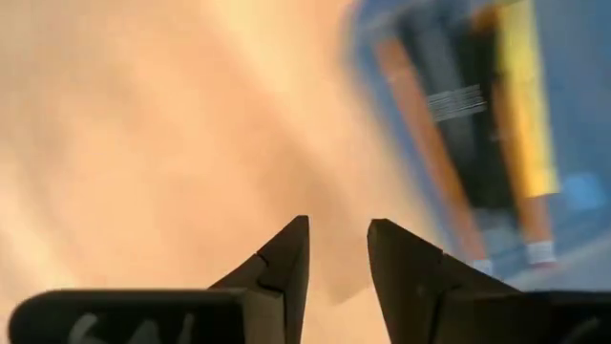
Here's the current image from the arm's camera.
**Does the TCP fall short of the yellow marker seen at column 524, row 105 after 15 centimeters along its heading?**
No

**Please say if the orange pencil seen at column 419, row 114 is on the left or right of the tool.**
Right

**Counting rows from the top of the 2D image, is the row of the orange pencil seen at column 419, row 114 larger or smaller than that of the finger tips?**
Smaller

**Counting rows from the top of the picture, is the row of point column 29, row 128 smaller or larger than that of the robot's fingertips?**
Smaller

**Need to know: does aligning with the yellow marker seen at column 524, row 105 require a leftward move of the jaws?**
No

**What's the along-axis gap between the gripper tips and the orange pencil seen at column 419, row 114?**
116 millimeters

